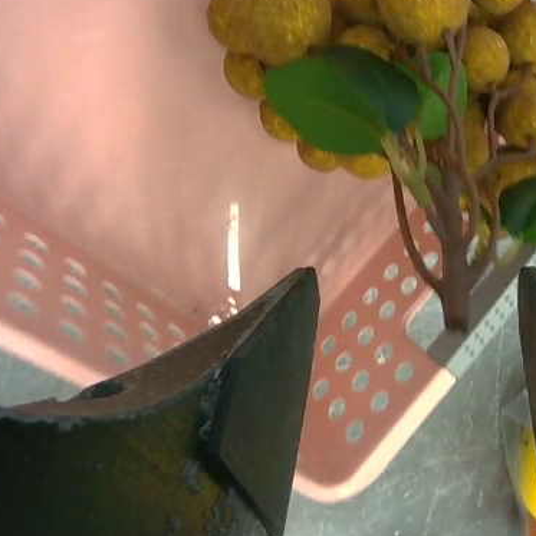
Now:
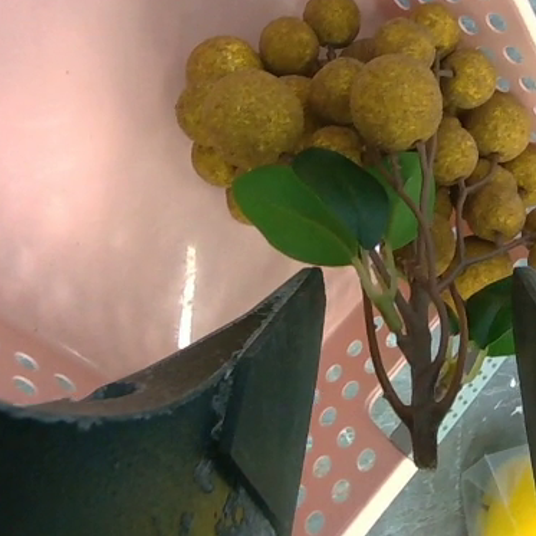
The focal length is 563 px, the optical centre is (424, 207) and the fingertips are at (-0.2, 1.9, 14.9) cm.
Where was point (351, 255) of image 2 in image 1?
[379, 136]
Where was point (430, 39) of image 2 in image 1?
out of view
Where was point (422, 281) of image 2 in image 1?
[452, 163]
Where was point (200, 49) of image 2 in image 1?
out of view
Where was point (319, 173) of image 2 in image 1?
[347, 63]
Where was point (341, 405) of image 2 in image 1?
[378, 324]
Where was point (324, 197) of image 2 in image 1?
[351, 81]
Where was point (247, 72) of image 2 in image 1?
out of view
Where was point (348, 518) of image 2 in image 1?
[386, 426]
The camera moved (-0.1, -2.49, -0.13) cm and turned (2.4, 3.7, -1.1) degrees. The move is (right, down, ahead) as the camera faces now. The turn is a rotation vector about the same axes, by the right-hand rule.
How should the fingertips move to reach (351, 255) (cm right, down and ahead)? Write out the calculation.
Match in image 1: (379, 136)
Lens distortion: small
With the camera's turn undone = (379, 136) rotated by (-2.4, -3.7, 1.1) degrees = (344, 158)
Shift in y = 158 - 255 = -97 px
Pixels from centre = 158 - 207 = -49 px
Depth = (focal length · move down - pixels from centre · move ahead) / shift = (563 · (-2.49) - (-49) · (-0.13)) / (-97) = (-1401.87 - 6.37) / (-97) = -1408.24 / (-97) = 14.5 cm
Right of the camera = (x - centre x) · depth / focal length = (351 - 424) · 14.5 / 563 = -1.9 cm
Down from the camera = (y - centre y) · depth / focal length = (255 - 207) · 14.5 / 563 = 1.2 cm
Offset = (right, down, depth) - fingertips = (-1.9, 1.2, 14.5) - (-0.2, 1.9, 14.9) = (-1.7, -0.7, -0.4) cm
Between the fingers? yes
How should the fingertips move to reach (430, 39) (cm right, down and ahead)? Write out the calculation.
Match in image 1: out of view, so can't triangulate
Depth ≈ 19.1 cm
Right of the camera = (x - centre x) · depth / focal length = (430 - 424) · 19.1 / 563 = 0.2 cm
Down from the camera = (y - centre y) · depth / focal length = (39 - 207) · 19.1 / 563 = -5.7 cm
Offset = (right, down, depth) - fingertips = (0.2, -5.7, 19.1) - (-0.2, 1.9, 14.9) = (0.4, -7.6, 4.2) cm
Between the fingers? no
